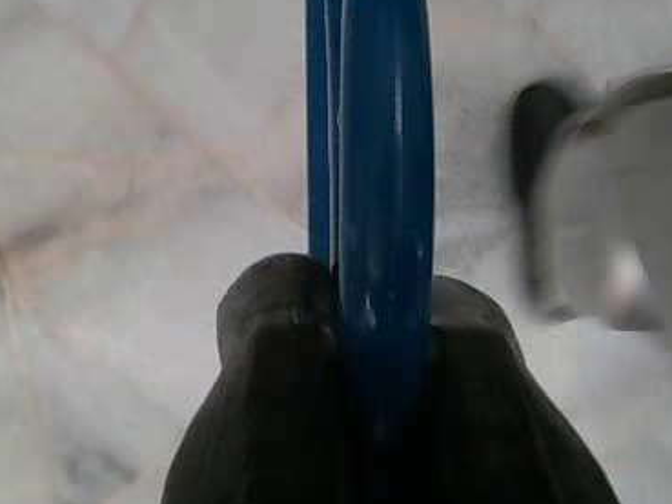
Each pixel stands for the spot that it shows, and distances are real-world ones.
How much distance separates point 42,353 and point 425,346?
71.4cm

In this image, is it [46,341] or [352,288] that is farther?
[46,341]

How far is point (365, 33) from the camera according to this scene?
2.60 inches

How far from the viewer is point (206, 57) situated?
0.632m

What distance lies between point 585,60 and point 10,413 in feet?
2.073

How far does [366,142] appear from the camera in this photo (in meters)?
0.067

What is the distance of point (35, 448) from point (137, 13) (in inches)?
17.39

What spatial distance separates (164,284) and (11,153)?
191 mm

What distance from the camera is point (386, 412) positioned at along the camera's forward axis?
0.071m

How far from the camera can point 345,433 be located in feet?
0.222

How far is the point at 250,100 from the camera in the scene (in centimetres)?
63.7

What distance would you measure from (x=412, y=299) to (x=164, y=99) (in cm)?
61.3

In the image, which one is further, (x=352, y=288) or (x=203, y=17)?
(x=203, y=17)

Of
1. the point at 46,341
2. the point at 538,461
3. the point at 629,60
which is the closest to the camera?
the point at 538,461

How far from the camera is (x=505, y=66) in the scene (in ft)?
2.004

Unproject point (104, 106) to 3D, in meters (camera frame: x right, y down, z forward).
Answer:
(-0.208, -0.131, 0.653)

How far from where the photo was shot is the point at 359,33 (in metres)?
0.066

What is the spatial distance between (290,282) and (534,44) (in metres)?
0.575

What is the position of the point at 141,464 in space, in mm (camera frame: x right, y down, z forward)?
(-192, 209, 727)

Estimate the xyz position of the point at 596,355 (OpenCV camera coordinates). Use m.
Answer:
(0.223, 0.089, 0.655)

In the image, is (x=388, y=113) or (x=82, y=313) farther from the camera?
(x=82, y=313)

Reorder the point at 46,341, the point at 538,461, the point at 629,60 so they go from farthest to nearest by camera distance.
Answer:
1. the point at 46,341
2. the point at 629,60
3. the point at 538,461

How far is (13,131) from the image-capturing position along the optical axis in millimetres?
673
